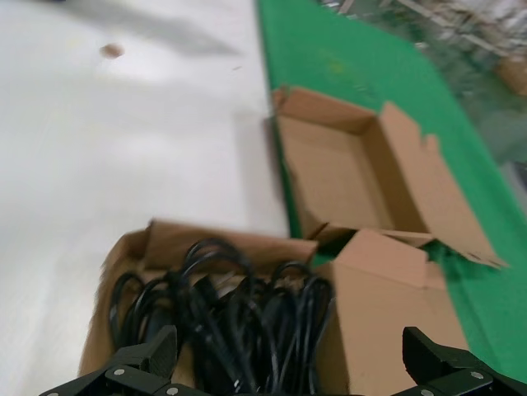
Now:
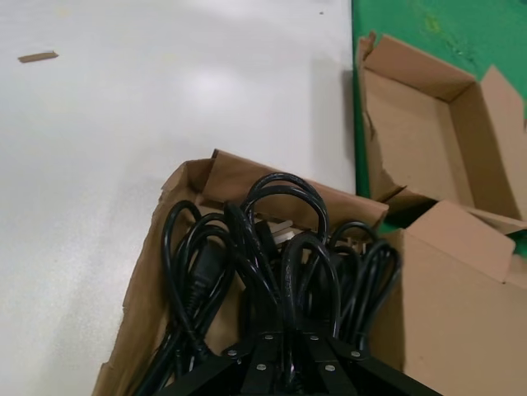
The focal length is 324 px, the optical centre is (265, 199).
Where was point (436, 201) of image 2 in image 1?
[356, 230]
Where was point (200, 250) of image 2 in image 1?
[149, 315]
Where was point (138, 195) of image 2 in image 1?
[79, 272]
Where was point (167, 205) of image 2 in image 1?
[110, 280]
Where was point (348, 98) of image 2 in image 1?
[271, 144]
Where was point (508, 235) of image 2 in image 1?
[419, 247]
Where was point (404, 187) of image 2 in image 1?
[327, 223]
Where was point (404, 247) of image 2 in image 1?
[335, 276]
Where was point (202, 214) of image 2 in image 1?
[146, 281]
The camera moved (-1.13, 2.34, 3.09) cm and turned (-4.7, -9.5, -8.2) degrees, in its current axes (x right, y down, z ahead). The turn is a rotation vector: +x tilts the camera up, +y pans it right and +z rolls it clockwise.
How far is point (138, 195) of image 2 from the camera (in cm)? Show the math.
Match in image 1: (79, 272)
Lens distortion: small
With the camera's turn undone = (79, 272) rotated by (4.7, 9.5, 8.2) degrees = (141, 219)
Parallax in y = 219 - 195 = 24 px
Pixels from centre = 219 - 199 = 20 px
Depth = (focal length * move down - pixels from centre * move ahead) / parallax = (324 * 2.34 - 20 * 3.09) / 24 = (758.16 - 61.8) / 24 = 696.36 / 24 = 29.0 cm
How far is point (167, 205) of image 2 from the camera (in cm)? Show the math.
Match in image 1: (110, 280)
Lens distortion: small
With the camera's turn undone = (110, 280) rotated by (4.7, 9.5, 8.2) degrees = (166, 231)
Parallax in y = 231 - 205 = 26 px
Pixels from centre = 231 - 199 = 32 px
Depth = (focal length * move down - pixels from centre * move ahead) / parallax = (324 * 2.34 - 32 * 3.09) / 26 = (758.16 - 98.88) / 26 = 659.28 / 26 = 25.4 cm
